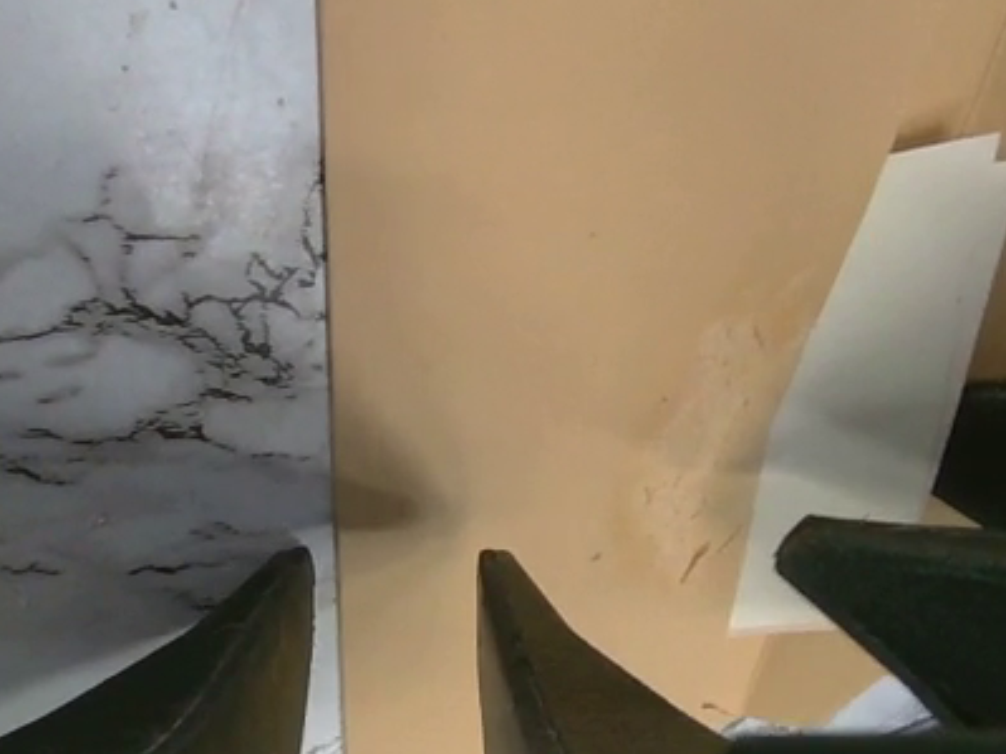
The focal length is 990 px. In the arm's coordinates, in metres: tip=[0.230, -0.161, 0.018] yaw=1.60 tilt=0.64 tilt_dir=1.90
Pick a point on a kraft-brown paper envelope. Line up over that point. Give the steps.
Kraft-brown paper envelope: pixel (624, 61)
Spot straight below the gripper: (356, 534)
Error right in the picture ≈ 0.045 m
Error up in the picture ≈ 0.065 m
Picture right, in the arm's axes = (cos(yaw), sin(yaw)) = (cos(1.60), sin(1.60)) = (-0.029, 1.000)
Picture up, in the arm's axes = (-sin(yaw), cos(yaw)) = (-1.000, -0.029)
Move = error right · picture right + error up · picture up = 0.045 · (-0.029, 1.000) + 0.065 · (-1.000, -0.029) = (-0.066, 0.043) m
Target = tip + move = (0.230, -0.161) + (-0.066, 0.043) = (0.164, -0.118) m
Length of the move = √((-0.066)² + 0.043²) = 0.079 m
Lined up already (within 0.02 m)? 0.079 ≥ 0.02, so no
